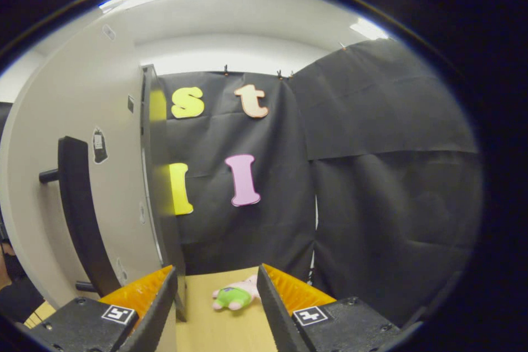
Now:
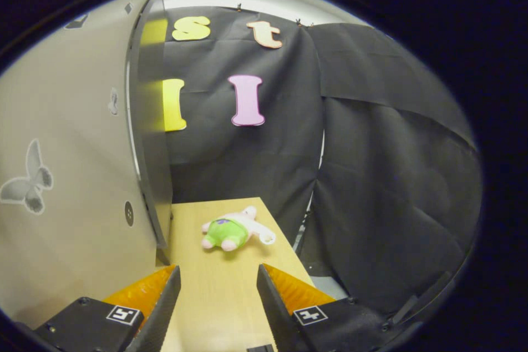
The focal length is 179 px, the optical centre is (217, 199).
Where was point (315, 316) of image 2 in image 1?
on the gripper
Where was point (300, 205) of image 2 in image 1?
[304, 263]
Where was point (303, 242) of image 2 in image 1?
hidden
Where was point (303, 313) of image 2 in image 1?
on the gripper
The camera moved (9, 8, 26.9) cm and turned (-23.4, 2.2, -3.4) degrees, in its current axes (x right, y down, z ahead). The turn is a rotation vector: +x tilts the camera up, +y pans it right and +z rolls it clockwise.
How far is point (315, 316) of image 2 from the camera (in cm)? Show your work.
Same point in image 1: it moves with the camera, so can't triangulate
Depth by eye ≈ 6.2 cm
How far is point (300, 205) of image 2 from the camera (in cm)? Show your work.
Same point in image 1: (304, 263)
Lens distortion: too large to triangulate
Depth by eye ≈ 118.1 cm
